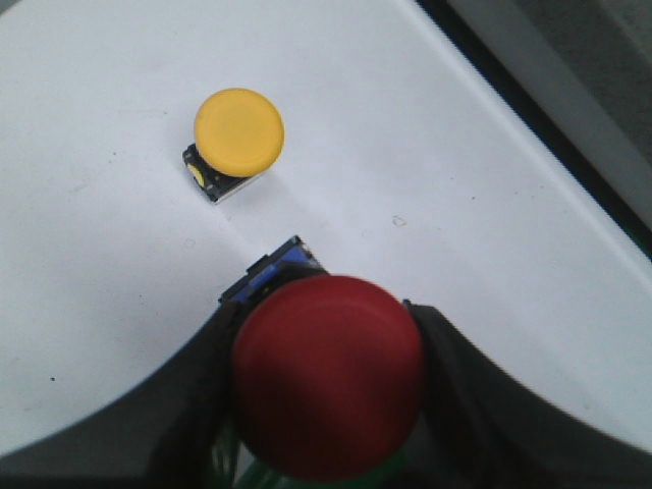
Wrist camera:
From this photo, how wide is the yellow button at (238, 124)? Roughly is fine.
0.04m
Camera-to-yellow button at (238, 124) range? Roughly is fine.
0.21m
